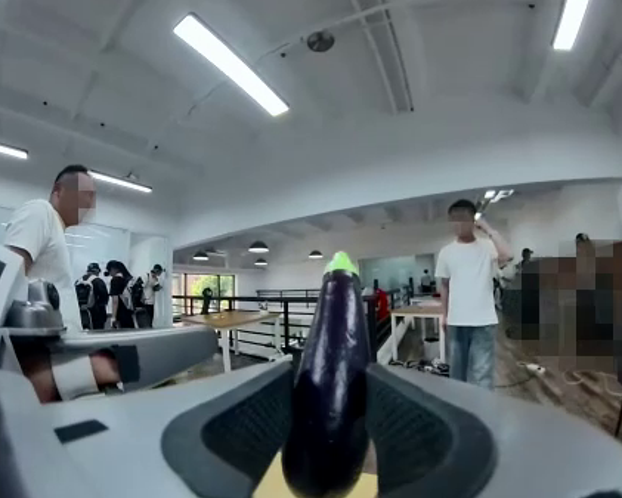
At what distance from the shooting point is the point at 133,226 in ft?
13.780

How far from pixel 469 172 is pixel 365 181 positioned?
128.5 cm

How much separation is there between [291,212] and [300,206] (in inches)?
6.69

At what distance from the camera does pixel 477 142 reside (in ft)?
6.931

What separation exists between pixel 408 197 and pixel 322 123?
1.773m

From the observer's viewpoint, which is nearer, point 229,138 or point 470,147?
point 470,147

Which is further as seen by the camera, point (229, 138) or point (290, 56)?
point (229, 138)

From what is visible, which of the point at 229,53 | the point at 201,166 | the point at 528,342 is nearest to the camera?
the point at 229,53

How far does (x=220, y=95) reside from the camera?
8.358ft

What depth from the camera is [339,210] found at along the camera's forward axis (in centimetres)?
294.3

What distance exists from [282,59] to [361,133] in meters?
1.403

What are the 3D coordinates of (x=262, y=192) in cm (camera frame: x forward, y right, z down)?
(366.4, -82.2, -93.8)

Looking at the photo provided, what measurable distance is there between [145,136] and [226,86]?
1.928 metres

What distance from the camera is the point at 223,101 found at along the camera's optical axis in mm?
2661

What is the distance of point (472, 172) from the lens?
7.015 ft

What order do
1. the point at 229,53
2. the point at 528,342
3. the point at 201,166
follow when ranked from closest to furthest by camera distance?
the point at 229,53
the point at 528,342
the point at 201,166

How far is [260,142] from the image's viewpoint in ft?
11.979

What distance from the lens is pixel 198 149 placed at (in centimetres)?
375.8

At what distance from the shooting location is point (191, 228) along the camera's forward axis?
15.271 feet

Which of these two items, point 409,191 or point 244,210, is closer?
point 409,191

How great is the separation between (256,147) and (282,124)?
0.815 metres

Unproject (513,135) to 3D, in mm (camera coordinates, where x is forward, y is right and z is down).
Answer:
(1885, 2391, -1395)

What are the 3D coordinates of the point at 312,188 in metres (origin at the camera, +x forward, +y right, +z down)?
(3.182, 0.015, -0.882)
